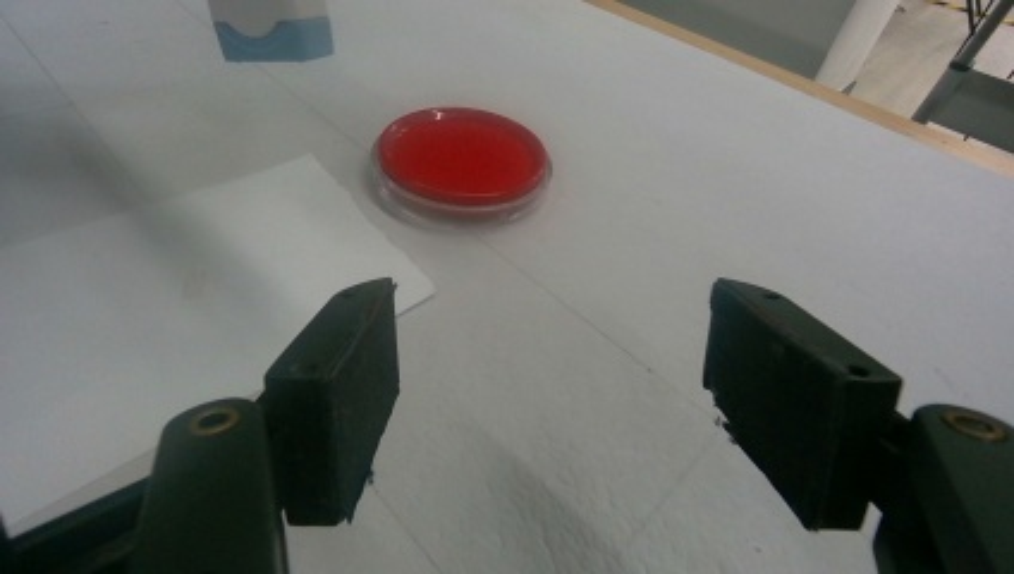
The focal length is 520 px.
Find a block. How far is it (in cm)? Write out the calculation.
Position in the image: (271, 32)
Edges: (216, 31), (331, 31)
Size in the image = 331 − 216 = 115 px
Real size ≈ 2.6 cm
Depth = focal length × real size ÷ size in the image = 520 × 2.6 ÷ 115 = 11.8 cm
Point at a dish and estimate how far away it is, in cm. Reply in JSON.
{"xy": [462, 161], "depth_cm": 22.7}
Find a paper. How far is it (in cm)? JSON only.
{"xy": [154, 314], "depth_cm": 16.6}
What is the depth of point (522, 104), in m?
0.301
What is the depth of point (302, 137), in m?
0.249
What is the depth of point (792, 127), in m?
0.321
